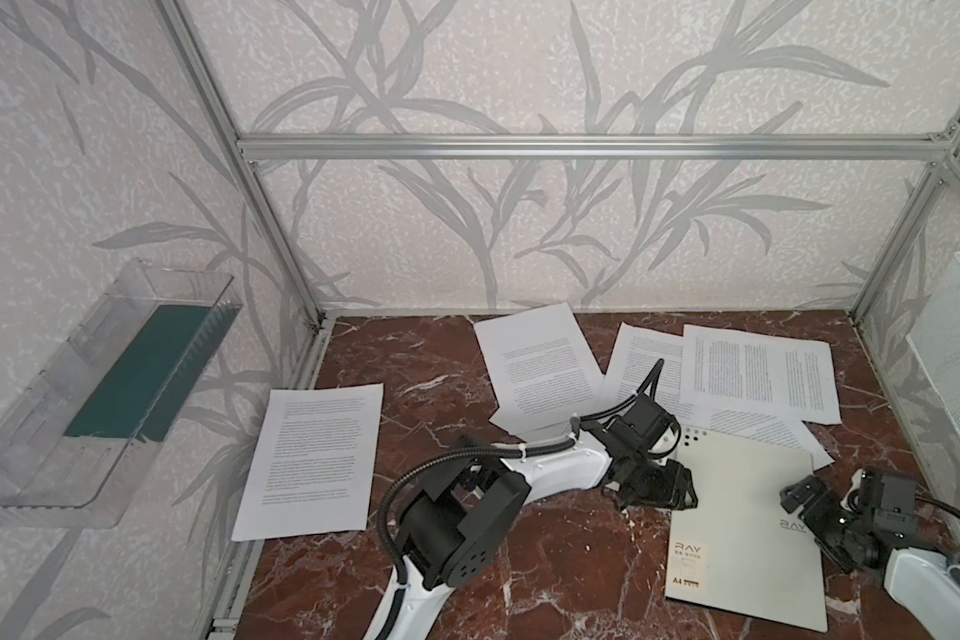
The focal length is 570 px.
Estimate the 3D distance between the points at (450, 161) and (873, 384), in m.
0.914
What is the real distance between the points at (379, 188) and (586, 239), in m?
0.399
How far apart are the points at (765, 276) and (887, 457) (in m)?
0.434
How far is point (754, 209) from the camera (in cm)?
109.5
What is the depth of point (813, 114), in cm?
95.3
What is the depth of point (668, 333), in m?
1.209
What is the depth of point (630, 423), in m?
0.795
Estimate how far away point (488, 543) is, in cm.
53.7
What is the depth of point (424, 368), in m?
1.147
